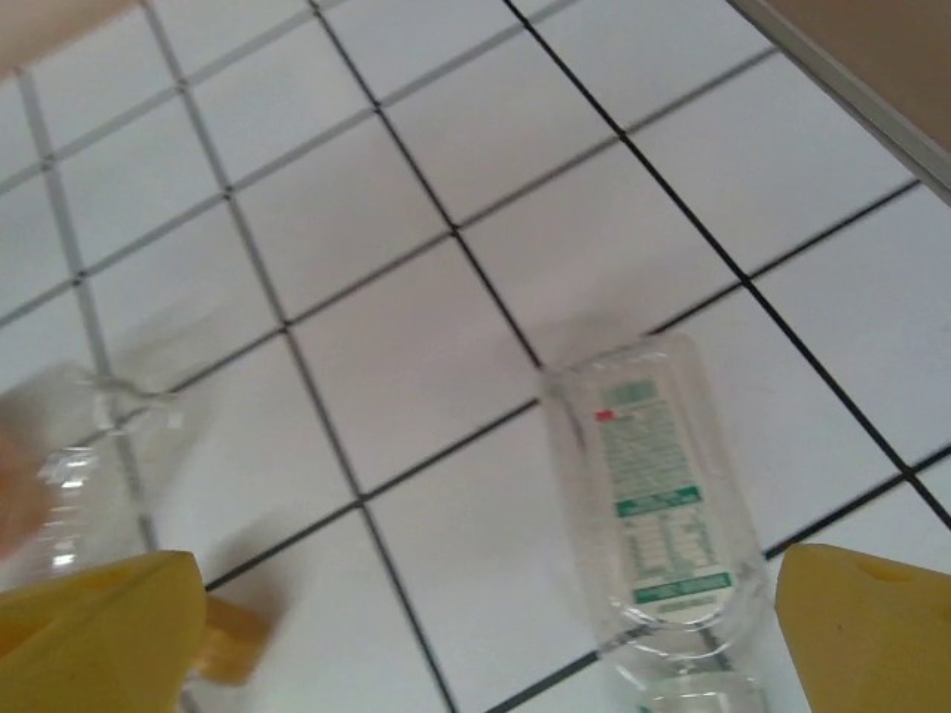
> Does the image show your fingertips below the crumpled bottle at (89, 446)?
yes
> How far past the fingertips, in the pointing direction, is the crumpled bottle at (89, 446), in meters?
~0.178 m
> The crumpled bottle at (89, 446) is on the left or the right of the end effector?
left
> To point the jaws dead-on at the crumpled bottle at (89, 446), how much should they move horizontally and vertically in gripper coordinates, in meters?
left 0.200 m; down 0.099 m
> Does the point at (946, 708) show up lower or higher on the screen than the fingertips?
lower
